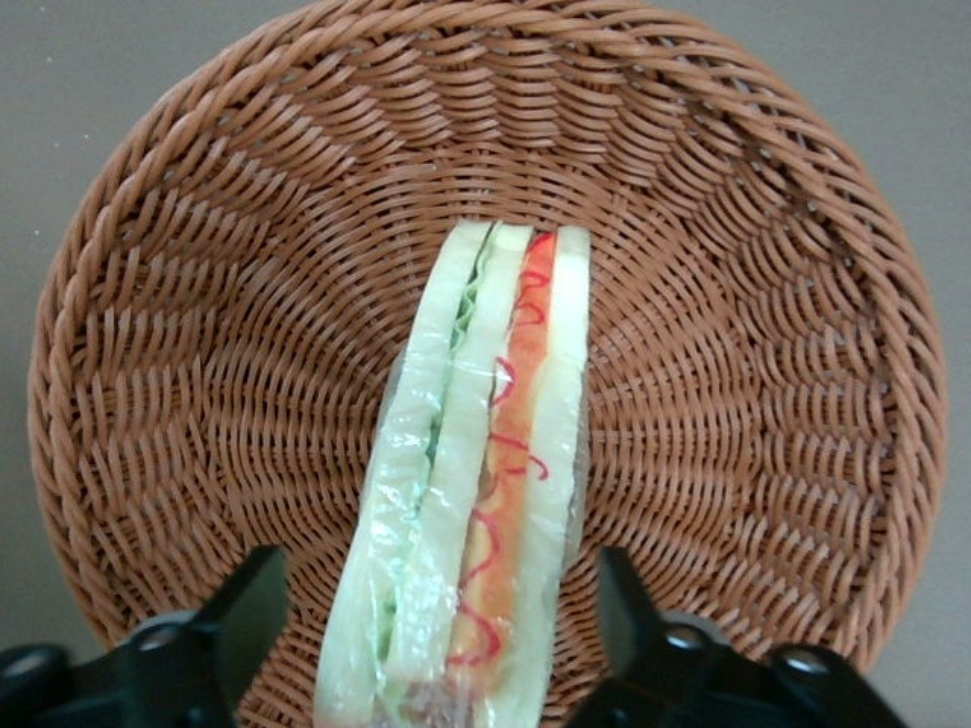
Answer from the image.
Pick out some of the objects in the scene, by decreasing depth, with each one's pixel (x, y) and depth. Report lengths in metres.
- brown wicker basket: [226, 308], 0.228 m
- wrapped sandwich: [442, 615], 0.125 m

